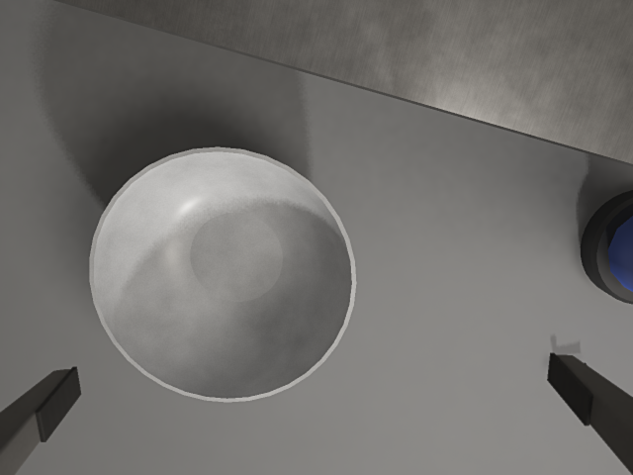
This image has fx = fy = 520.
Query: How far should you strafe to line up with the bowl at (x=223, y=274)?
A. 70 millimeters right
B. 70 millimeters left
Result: B
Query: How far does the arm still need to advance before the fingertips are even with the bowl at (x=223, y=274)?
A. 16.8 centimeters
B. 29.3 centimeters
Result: B
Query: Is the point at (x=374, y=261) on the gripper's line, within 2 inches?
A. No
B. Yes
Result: A
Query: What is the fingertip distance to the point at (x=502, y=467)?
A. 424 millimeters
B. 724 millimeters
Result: A
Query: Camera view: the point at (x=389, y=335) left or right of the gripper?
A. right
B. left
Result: A
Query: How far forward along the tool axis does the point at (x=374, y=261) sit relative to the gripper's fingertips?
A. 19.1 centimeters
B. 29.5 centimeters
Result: B
